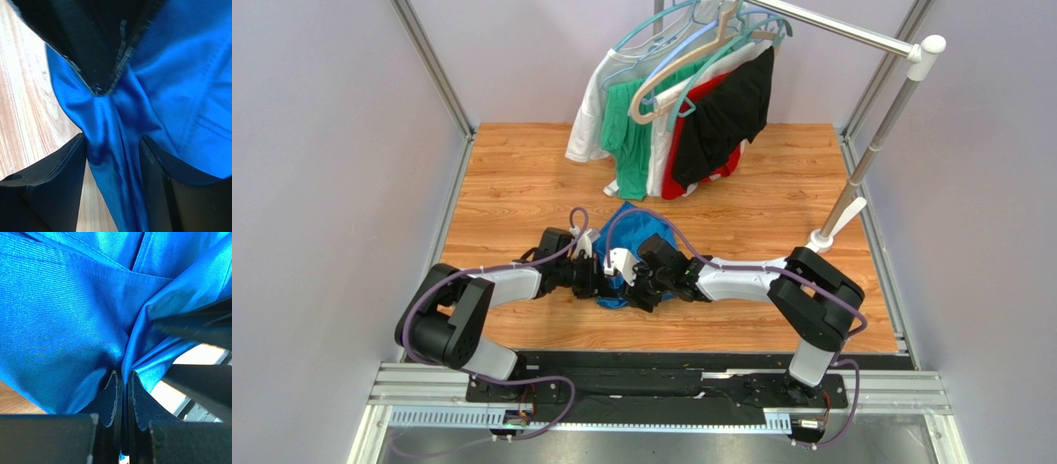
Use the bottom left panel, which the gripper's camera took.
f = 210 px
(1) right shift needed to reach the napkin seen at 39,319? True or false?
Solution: false
